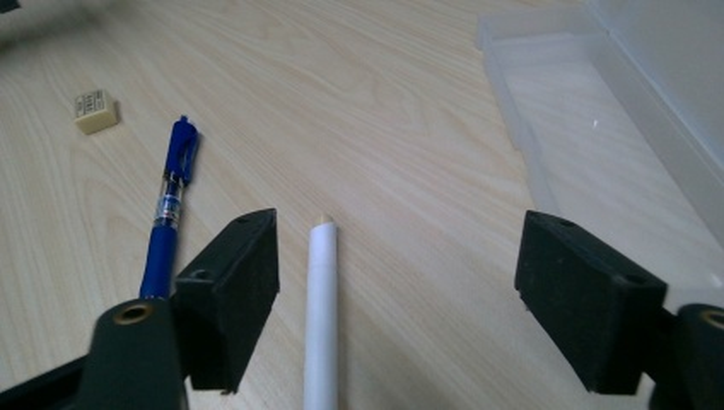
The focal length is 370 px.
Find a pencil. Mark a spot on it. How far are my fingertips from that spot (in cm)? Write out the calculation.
Where the fingertips would meet: pixel (390, 226), depth ≈ 11.2 cm
Pencil: pixel (321, 315), depth ≈ 14.9 cm
Ahead = object depth - fingertip depth = 14.9 - 11.2 = 3.7 cm
Right of the fingertips ≈ -2.5 cm
Down from the fingertips ≈ 3.8 cm
Total distance = sqrt(ahead^2 + right^2 + down^2) = sqrt(3.7^2 + (-2.5)^2 + 3.8^2) = 5.9 cm
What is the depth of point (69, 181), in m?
0.230
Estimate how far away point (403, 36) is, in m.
0.290
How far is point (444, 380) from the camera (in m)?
0.138
